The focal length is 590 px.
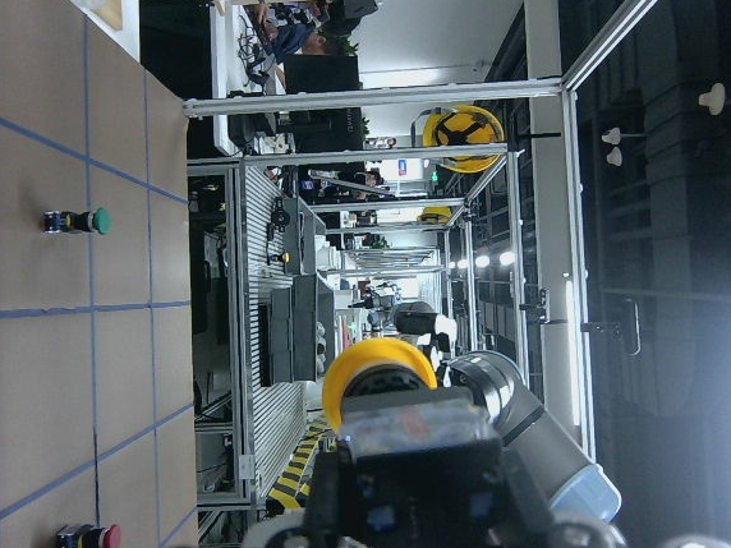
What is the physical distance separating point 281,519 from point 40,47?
925mm

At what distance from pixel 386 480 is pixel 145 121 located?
1.23 metres

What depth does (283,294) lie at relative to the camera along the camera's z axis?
2.22m

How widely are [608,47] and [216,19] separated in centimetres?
149.1

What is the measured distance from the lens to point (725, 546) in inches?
3.87

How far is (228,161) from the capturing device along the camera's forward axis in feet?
6.77

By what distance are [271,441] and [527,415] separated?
1.88 meters

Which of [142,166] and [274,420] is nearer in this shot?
[142,166]

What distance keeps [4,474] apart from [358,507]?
0.77 meters

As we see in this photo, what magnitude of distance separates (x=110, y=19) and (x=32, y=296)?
0.70 m

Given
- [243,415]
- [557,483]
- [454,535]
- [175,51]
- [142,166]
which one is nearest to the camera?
[454,535]

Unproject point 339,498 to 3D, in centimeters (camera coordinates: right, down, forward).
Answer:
(-0.6, 4.8, 12.6)

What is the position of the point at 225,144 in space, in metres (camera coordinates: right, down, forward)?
(-0.491, -0.453, 2.085)

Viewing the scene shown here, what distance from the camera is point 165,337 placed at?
4.163ft

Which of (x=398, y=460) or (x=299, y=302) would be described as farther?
(x=299, y=302)

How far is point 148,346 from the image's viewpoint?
46.21 inches

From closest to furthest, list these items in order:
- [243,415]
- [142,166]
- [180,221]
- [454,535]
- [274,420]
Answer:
[454,535]
[142,166]
[180,221]
[243,415]
[274,420]

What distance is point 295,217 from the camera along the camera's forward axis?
271.6 cm

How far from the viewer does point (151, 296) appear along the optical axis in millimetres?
1199

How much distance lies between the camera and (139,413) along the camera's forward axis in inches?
44.06

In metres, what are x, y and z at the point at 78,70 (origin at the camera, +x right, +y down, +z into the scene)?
(-0.456, -0.323, 0.944)

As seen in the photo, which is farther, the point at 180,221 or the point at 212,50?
the point at 212,50

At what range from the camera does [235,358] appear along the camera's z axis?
6.628 ft
